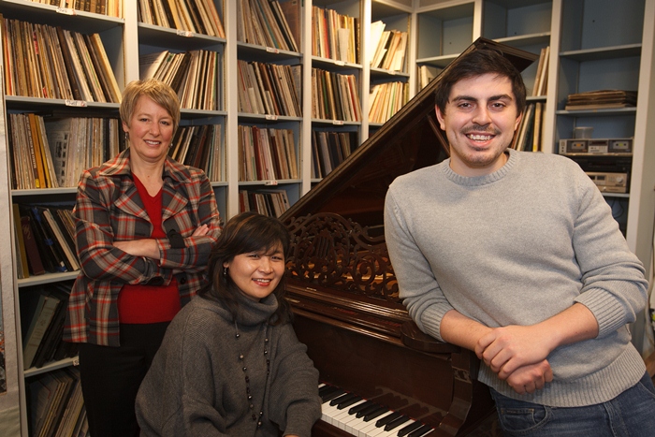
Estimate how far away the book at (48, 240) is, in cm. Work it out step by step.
Edges: (31, 207), (62, 271)
True size ≈ 30.9 cm
Apparent size = √((62 − 31)² + (271 − 207)²) = 71 px
Focal length ≈ 540 px
Depth = focal length × true size / apparent size = 540 × 30.9 / 71 = 235.0 cm
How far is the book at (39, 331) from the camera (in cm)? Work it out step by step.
Edges: (51, 295), (24, 369)
True size ≈ 34.1 cm
Apparent size = √((51 − 24)² + (369 − 295)²) = 79 px
Depth = focal length × true size / apparent size = 540 × 34.1 / 79 = 233.1 cm
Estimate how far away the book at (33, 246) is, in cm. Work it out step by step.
Edges: (21, 217), (38, 275)
True size ≈ 25.6 cm
Apparent size = √((38 − 21)² + (275 − 217)²) = 60 px
Depth = focal length × true size / apparent size = 540 × 25.6 / 60 = 230.4 cm
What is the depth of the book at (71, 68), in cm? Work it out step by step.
Edges: (62, 28), (78, 100)
True size ≈ 31.9 cm
Apparent size = √((78 − 62)² + (100 − 28)²) = 74 px
Depth = focal length × true size / apparent size = 540 × 31.9 / 74 = 232.8 cm
